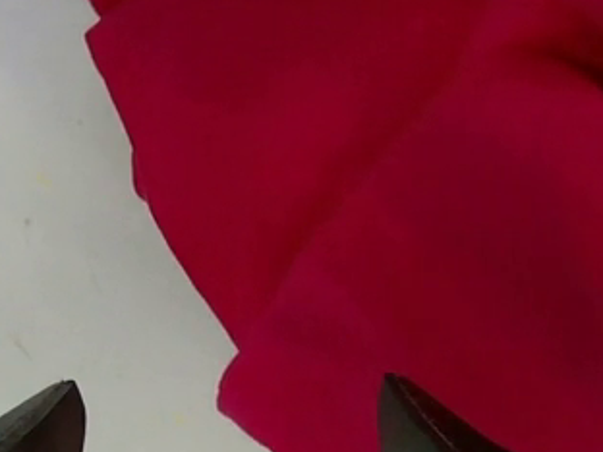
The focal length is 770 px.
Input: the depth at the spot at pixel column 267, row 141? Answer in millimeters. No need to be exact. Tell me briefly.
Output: It's roughly 206 mm from the lens.
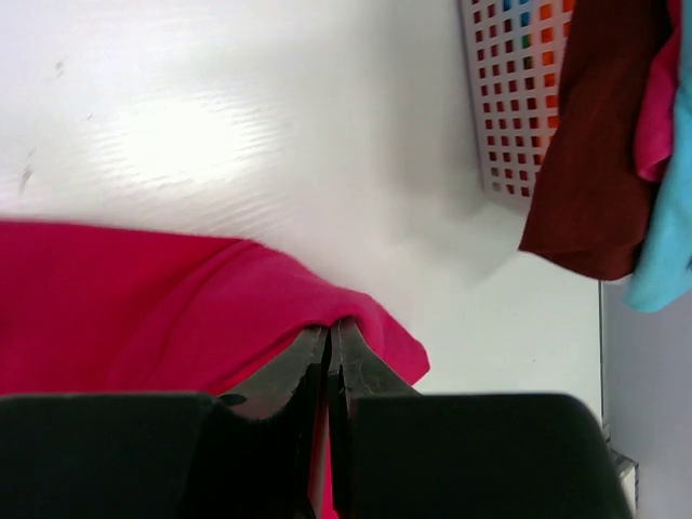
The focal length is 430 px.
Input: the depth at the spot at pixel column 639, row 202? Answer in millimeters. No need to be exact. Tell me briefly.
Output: It's roughly 197 mm from the lens.
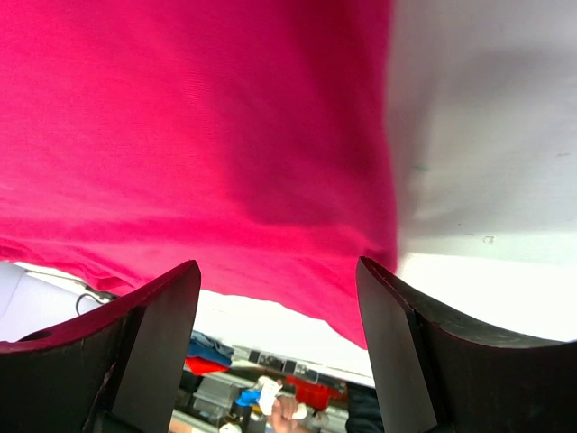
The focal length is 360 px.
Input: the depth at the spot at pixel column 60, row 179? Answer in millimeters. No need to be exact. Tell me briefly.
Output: It's roughly 184 mm from the lens.
